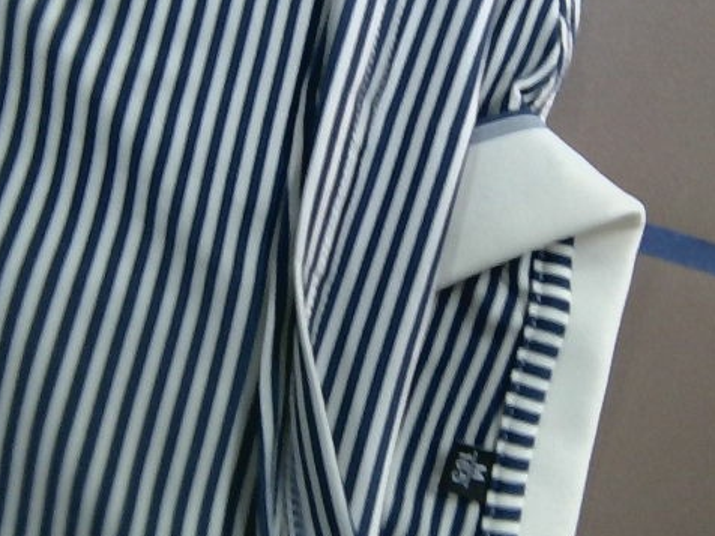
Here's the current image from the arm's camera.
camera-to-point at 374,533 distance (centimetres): 18.5
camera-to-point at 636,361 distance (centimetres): 21.2
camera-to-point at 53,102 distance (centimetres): 17.3
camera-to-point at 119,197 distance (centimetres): 17.7
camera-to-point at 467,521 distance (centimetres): 19.5
